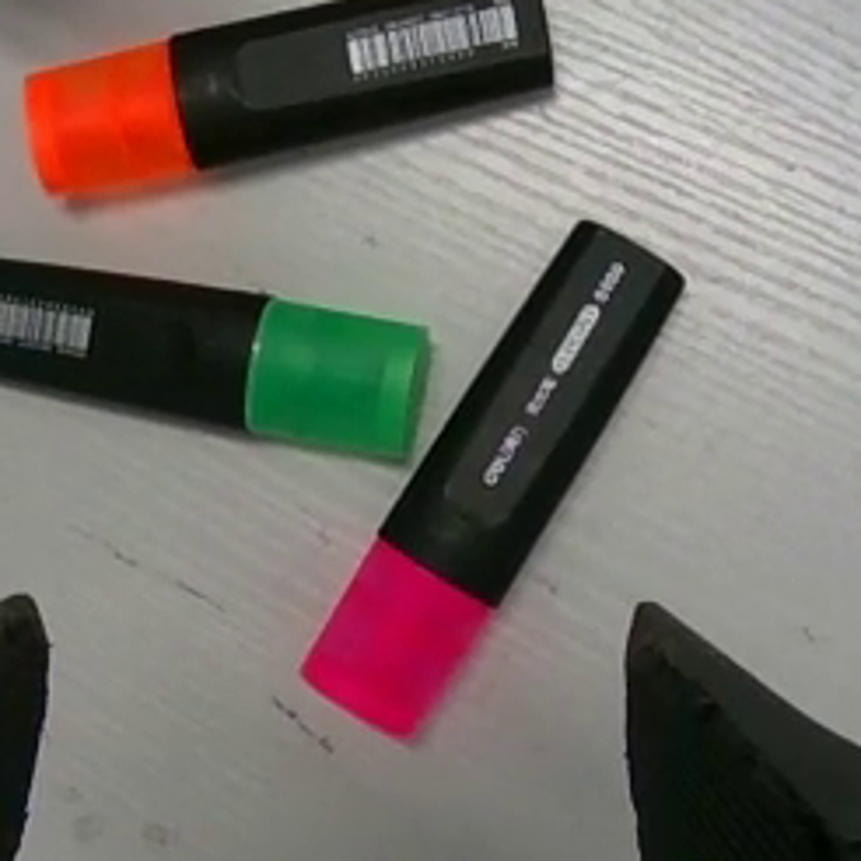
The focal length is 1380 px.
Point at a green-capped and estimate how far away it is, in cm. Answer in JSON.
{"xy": [337, 379], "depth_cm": 26.3}
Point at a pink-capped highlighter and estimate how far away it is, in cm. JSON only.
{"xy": [463, 530], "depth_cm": 26.0}
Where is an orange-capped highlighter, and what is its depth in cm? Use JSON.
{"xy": [204, 99], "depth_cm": 26.6}
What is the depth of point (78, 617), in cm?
29.1
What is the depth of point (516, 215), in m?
0.272
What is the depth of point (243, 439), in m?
0.283
